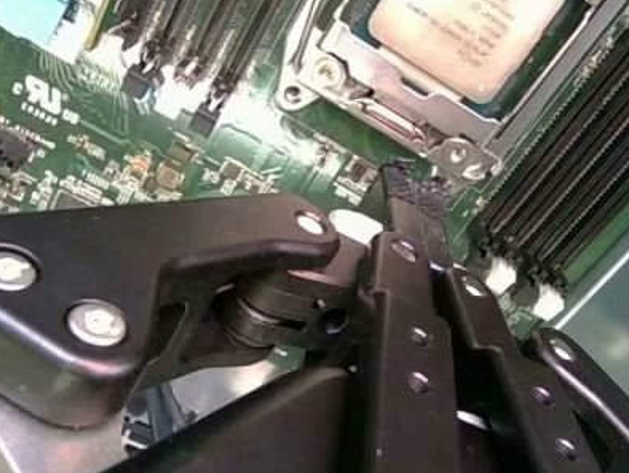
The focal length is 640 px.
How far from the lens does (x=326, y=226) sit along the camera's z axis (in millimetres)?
122

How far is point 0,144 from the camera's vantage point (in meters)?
0.197

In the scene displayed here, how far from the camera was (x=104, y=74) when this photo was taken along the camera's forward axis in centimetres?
19.4

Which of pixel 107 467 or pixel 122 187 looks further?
pixel 122 187

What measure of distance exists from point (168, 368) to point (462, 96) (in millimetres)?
124

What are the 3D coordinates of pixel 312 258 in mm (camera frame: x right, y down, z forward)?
(0, 4, 113)

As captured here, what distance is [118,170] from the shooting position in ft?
0.686

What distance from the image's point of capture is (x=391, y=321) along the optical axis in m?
0.094

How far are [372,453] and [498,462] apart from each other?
1.11 inches

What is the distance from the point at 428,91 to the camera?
0.184 m

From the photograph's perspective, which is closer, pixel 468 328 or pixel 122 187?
pixel 468 328

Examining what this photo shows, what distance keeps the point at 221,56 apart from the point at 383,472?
148 millimetres

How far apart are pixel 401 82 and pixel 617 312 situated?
0.101 meters

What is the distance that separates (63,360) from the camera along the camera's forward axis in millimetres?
65

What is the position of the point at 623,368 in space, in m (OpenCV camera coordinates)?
(0.093, 0.040, 0.185)

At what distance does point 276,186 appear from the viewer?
8.21 inches

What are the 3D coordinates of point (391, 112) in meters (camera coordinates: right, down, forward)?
(0.023, -0.037, 0.189)

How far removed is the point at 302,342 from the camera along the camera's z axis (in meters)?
0.117

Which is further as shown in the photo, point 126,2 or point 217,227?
point 126,2

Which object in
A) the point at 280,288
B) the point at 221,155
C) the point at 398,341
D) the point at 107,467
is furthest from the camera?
the point at 221,155

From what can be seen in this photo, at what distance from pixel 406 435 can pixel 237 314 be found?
47mm

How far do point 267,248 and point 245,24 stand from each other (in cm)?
10.1

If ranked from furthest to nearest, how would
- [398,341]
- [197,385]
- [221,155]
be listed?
[197,385], [221,155], [398,341]
